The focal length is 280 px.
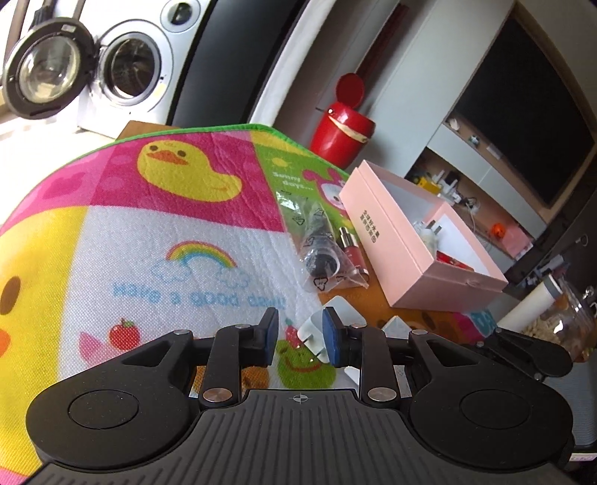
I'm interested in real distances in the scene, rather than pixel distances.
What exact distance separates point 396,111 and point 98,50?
1.70 m

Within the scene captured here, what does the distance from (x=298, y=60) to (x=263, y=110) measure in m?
0.27

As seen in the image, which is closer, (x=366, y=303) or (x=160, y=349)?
(x=160, y=349)

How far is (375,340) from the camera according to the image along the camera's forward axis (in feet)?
0.30

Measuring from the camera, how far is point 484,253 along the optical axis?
359 mm

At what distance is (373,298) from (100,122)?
1506 millimetres

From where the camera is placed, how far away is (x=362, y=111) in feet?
5.22

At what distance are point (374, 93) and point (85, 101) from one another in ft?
5.41

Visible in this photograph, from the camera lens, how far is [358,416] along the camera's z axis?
5.4 centimetres

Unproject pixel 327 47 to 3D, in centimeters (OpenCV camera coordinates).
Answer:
(13.8, -97.0, 111.7)

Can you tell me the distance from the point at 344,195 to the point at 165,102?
3.644 feet

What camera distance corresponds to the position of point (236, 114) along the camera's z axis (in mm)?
1127

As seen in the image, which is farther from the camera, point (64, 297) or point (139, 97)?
point (139, 97)

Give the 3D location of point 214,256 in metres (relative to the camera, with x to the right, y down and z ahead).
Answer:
(-0.066, 0.008, 0.210)

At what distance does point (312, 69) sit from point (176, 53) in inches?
25.94

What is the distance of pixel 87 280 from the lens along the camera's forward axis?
0.14 meters

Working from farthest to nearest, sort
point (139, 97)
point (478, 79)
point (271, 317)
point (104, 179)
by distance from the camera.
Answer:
point (478, 79) > point (139, 97) > point (104, 179) > point (271, 317)

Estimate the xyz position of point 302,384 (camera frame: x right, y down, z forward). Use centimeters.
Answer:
(0.2, 9.0, 16.6)

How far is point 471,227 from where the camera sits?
202.7cm

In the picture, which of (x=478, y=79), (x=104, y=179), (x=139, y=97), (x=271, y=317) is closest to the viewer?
(x=271, y=317)

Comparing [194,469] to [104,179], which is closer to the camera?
[194,469]

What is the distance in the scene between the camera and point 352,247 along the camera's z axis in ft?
0.93

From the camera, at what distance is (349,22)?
1024 millimetres
